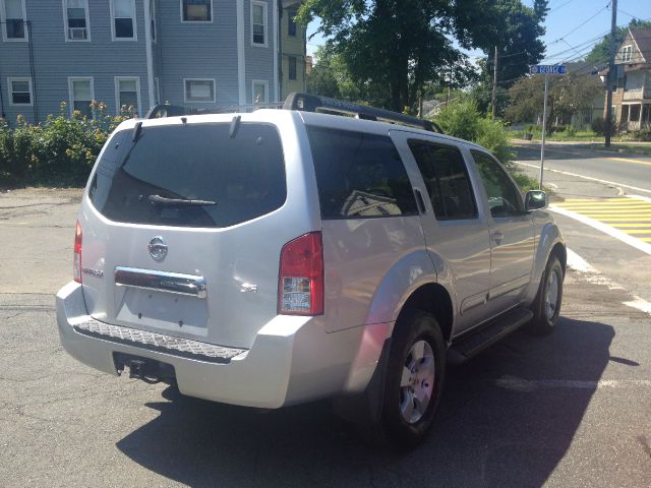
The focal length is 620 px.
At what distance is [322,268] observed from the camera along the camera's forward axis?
3139mm

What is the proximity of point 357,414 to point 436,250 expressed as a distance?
1.22 m

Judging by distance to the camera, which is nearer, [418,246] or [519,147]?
[418,246]

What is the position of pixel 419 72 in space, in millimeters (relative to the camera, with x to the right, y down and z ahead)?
(5764, -10500, 38094)

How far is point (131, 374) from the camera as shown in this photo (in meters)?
3.48

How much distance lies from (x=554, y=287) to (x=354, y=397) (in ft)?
12.3

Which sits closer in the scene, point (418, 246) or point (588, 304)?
point (418, 246)

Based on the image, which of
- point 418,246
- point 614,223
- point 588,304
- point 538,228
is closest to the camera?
point 418,246

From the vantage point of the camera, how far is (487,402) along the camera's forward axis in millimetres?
4527

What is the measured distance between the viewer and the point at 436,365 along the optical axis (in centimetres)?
404

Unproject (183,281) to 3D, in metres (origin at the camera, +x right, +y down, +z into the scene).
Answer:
(-0.76, 0.20, 3.32)

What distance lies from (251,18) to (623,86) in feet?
181

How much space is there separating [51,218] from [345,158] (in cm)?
1150

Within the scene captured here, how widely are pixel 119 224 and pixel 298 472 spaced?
5.73 feet

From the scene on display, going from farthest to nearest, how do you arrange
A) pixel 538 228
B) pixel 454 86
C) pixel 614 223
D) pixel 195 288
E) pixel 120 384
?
pixel 454 86, pixel 614 223, pixel 538 228, pixel 120 384, pixel 195 288

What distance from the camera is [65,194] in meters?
17.1

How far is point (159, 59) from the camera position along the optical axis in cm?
2677

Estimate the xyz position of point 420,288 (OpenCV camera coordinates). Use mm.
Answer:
(596, 277, 3895)

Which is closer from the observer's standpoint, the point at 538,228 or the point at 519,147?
the point at 538,228

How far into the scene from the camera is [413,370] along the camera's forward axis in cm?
386

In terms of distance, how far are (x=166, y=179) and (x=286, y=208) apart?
0.85 meters

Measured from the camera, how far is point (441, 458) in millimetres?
3688

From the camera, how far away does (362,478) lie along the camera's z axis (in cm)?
345
